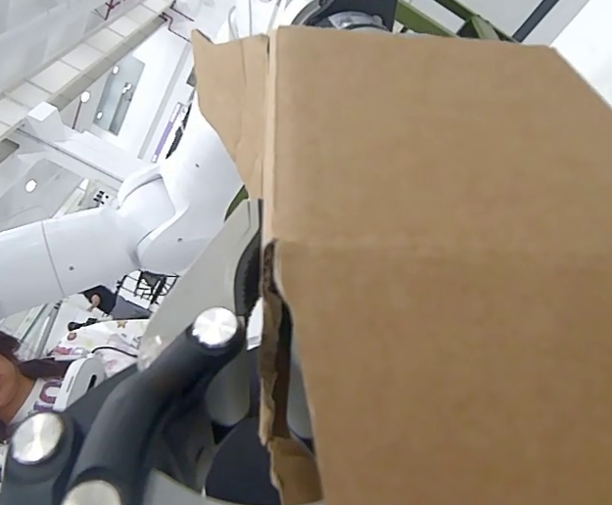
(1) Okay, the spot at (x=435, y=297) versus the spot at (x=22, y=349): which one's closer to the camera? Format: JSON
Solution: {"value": "spot at (x=435, y=297)"}
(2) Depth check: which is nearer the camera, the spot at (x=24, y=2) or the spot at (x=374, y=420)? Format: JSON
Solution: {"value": "spot at (x=374, y=420)"}
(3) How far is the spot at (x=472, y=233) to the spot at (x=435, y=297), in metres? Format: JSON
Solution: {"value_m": 0.014}
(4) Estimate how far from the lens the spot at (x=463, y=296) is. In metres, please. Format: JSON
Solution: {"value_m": 0.069}
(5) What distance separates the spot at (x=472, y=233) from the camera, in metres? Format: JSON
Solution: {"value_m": 0.075}
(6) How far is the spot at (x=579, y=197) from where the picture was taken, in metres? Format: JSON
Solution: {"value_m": 0.082}
